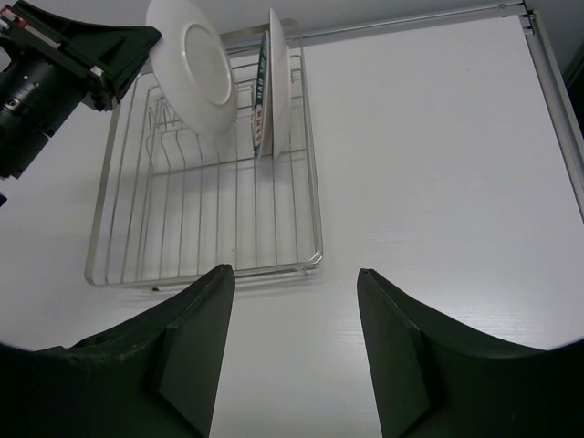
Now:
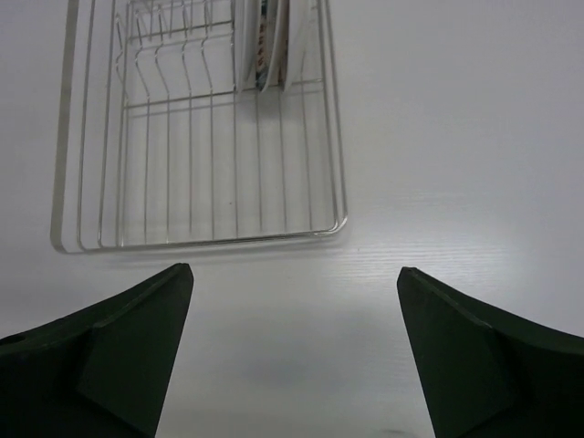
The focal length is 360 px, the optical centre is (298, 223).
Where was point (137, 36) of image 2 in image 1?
[163, 123]
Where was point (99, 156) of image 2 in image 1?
[126, 214]
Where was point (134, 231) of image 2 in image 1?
[151, 274]
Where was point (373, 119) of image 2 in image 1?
[348, 178]
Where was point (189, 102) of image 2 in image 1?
[201, 170]
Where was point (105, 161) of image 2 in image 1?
[131, 217]
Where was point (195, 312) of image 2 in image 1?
hidden
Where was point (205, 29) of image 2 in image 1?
[214, 116]
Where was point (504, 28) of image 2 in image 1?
[449, 107]
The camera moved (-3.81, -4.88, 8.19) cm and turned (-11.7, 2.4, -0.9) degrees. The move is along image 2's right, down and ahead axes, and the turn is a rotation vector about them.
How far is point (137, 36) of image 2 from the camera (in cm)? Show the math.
Match in image 1: (163, 123)
Lens distortion: small
Corrected for the turn = (163, 123) rotated by (11.7, -2.4, 0.9) degrees = (135, 33)
Disparity in y = 33 - 36 = -3 px, too small to triangulate
Depth ≈ 53.3 cm
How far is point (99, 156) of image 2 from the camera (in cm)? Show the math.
Match in image 1: (126, 214)
Lens distortion: small
Corrected for the turn = (126, 214) rotated by (11.7, -2.4, 0.9) degrees = (103, 135)
Disparity in y = 135 - 156 = -21 px
Pixels from centre = 135 - 223 = -88 px
Depth = (focal length · move down - pixels from centre · move ahead) / disparity = (360 · (-4.88) - (-88) · 8.19) / (-21) = (-1756.8 - (-720.72)) / (-21) = -1036.08 / (-21) = 49.3 cm
